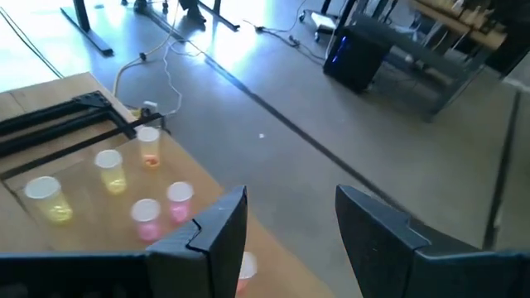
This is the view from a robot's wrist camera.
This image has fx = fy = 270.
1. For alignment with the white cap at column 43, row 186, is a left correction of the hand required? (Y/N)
Y
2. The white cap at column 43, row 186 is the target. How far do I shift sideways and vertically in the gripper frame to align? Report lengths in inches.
left 9.4 inches, down 2.9 inches
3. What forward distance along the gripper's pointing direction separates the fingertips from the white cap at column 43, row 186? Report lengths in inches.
5.5 inches
